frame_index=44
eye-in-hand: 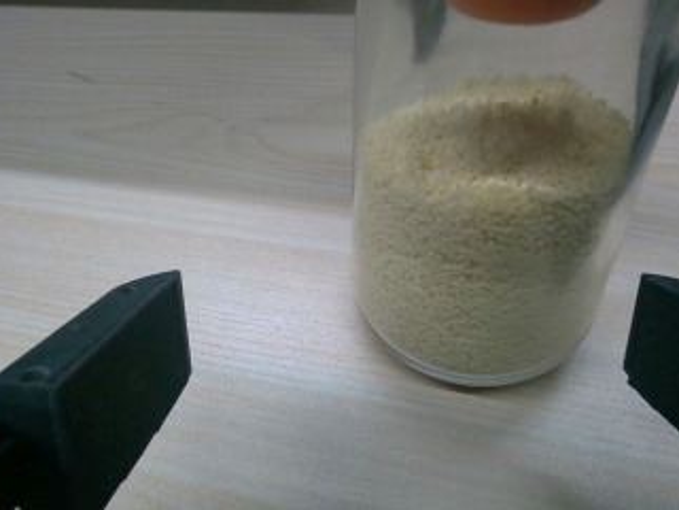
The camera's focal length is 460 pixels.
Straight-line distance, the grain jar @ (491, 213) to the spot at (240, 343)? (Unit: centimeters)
5.8 centimeters

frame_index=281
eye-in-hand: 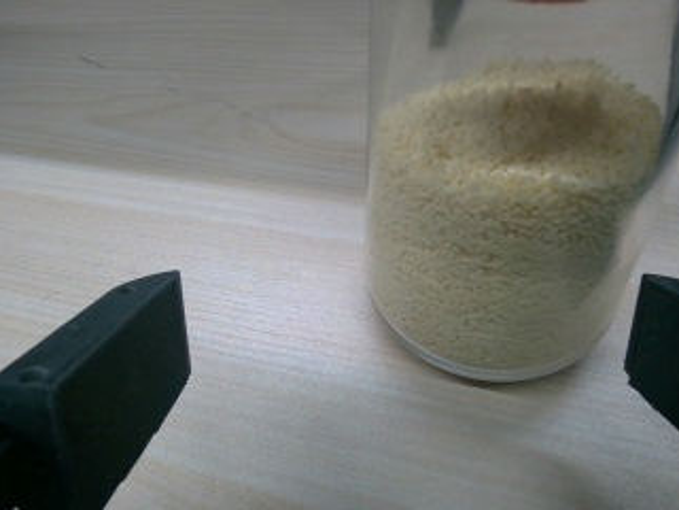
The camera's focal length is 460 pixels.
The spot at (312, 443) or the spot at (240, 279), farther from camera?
the spot at (240, 279)

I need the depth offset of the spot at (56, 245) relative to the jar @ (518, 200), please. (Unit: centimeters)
6.1 centimeters

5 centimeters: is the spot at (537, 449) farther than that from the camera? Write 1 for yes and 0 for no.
1

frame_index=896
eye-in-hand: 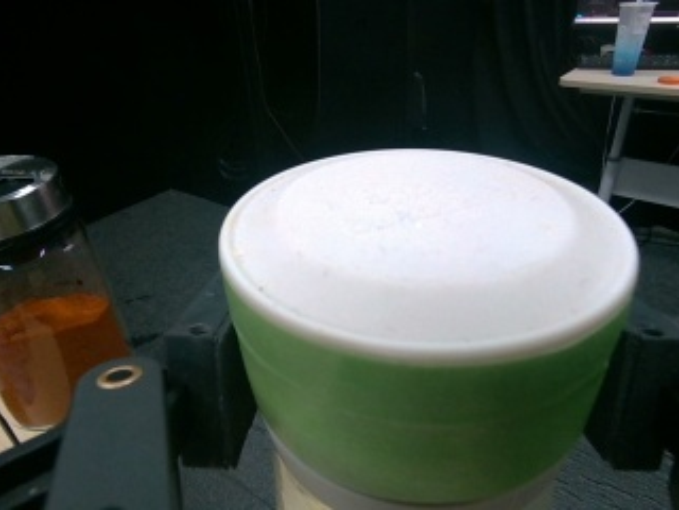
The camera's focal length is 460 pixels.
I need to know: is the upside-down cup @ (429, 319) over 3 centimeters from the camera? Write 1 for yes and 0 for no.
1

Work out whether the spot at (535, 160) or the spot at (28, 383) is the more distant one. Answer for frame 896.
the spot at (535, 160)

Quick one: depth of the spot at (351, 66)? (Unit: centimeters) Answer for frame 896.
163.0 centimeters

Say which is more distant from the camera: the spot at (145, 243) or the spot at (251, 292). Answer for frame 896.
the spot at (145, 243)

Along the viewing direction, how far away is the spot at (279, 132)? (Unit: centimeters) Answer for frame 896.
168.7 centimeters

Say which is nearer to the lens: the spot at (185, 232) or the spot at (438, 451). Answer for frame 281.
the spot at (438, 451)

